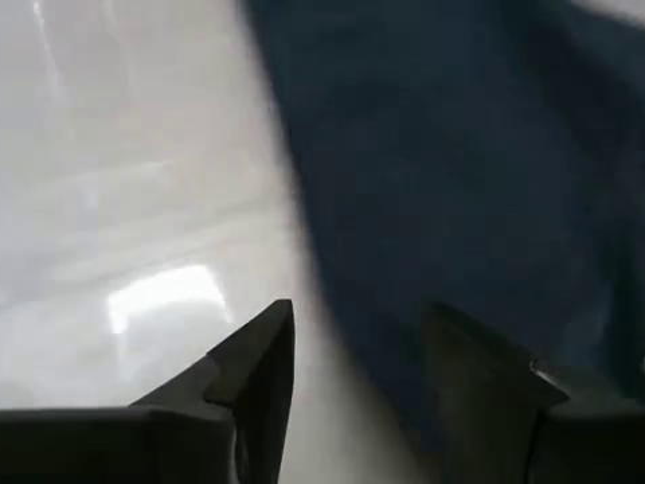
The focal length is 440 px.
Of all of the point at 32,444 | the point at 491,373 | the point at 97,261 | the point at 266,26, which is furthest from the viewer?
the point at 266,26

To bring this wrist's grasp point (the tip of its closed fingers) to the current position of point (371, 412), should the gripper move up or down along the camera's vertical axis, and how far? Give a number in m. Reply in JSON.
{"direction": "down", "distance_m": 0.047}

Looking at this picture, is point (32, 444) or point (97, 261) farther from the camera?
point (97, 261)

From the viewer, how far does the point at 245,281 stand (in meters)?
0.17

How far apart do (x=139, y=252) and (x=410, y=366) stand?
11.8cm

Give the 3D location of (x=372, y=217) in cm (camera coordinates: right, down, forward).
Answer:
(2.3, -1.1, 20.2)

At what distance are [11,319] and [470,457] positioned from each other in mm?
146

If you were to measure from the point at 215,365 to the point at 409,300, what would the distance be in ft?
0.44

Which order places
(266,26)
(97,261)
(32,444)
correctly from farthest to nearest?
1. (266,26)
2. (97,261)
3. (32,444)

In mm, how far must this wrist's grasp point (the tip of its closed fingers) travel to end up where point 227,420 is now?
58

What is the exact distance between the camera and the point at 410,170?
0.22 m

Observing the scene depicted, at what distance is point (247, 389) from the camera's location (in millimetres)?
64

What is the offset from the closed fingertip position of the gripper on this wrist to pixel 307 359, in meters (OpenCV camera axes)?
(-0.015, 0.026, 0.062)

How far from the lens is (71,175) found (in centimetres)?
16.5

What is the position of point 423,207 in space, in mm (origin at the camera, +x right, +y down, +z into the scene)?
(49, -16, 211)

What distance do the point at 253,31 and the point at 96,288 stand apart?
0.481 ft

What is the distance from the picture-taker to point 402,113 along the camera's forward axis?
0.743 ft

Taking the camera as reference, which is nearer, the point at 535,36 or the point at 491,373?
the point at 491,373

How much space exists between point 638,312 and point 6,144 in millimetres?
292

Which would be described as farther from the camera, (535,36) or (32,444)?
(535,36)

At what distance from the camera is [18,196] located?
0.16m

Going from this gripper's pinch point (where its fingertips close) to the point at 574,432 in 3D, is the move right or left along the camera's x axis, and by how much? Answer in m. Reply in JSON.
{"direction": "right", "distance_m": 0.021}

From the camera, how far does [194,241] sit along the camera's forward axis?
0.17 meters

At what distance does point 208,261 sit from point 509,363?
0.411 ft

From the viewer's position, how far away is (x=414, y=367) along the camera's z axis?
18.2 centimetres

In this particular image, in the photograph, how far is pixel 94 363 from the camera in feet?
0.48

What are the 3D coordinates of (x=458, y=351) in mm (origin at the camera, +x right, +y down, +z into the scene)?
(26, 21, 82)
